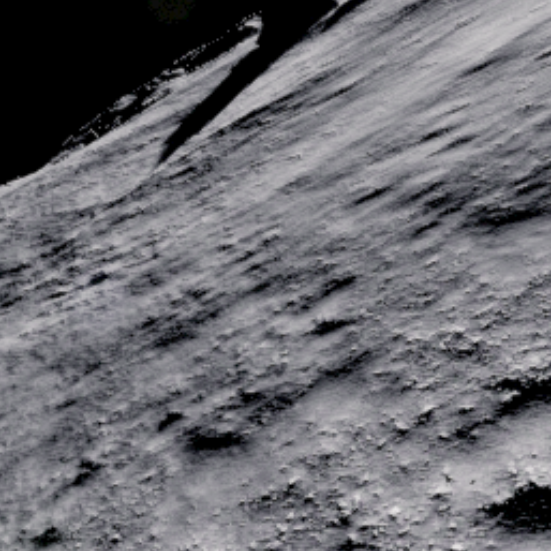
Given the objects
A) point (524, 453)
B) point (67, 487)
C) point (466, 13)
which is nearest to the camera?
point (524, 453)

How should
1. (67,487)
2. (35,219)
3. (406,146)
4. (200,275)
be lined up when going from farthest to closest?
(35,219)
(200,275)
(406,146)
(67,487)

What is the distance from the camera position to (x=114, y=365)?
1271cm

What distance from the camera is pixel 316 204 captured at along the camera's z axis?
45.7ft

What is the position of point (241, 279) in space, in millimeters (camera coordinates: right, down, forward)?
(-688, -1, 12656)

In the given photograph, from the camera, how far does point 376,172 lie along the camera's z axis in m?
13.3

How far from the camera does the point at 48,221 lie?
35.8m

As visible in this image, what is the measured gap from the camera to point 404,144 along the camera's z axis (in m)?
13.8

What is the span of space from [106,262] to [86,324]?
16.5 ft

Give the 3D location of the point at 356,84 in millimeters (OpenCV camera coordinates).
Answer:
(2578, -6294, 22495)

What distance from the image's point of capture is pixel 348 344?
8.23 m

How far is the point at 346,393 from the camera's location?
739 centimetres

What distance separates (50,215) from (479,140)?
29976mm

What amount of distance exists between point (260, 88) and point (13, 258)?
51.8ft

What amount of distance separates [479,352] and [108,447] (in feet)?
17.5

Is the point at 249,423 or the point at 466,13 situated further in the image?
the point at 466,13

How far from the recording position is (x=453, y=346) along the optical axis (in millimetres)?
7006

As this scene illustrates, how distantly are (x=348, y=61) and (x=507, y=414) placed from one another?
23867mm

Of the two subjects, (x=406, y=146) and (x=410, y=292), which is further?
(x=406, y=146)

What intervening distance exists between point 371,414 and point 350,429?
23 centimetres

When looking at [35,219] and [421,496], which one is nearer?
[421,496]

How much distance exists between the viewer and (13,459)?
1160cm

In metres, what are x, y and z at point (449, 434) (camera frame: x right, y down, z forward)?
(1.25, 1.13, 6.03)
